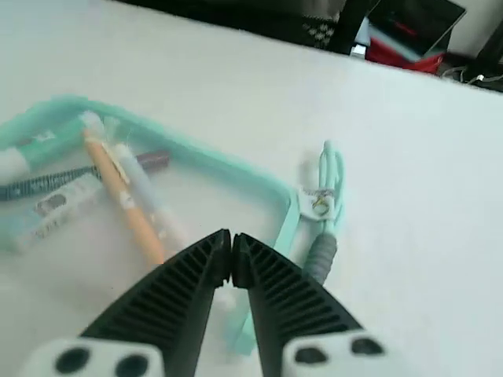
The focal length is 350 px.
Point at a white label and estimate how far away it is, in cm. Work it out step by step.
Pixel: (315, 202)
Endpoints: (299, 204), (333, 204)
Size in pixels = 333 - 299 = 34 px
Real size ≈ 2.6 cm
Depth = focal length × real size / size in pixels = 350 × 2.6 / 34 = 26.8 cm
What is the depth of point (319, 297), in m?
0.10
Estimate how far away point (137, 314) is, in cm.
8.9
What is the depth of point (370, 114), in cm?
38.4
